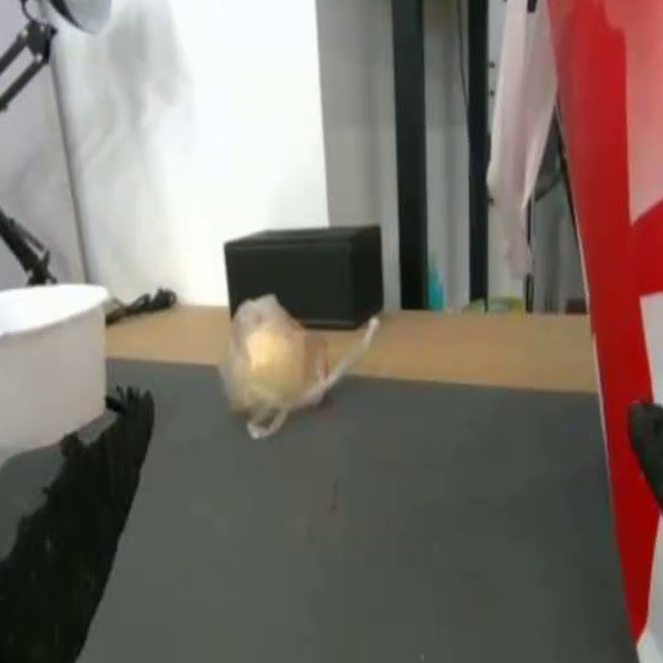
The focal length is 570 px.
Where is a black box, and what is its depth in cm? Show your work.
Location: (323, 274)
Edge pixels: (227, 283), (380, 276)
Span in pixels = √((380 − 227)² + (283 − 276)²) = 153 px
Real span ≈ 22.5 cm
Distance from the camera = focal length × real span / span in pixels = 570 × 22.5 / 153 = 83.8 cm
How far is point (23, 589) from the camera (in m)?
0.08
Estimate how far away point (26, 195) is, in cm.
109.4
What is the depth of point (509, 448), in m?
0.45
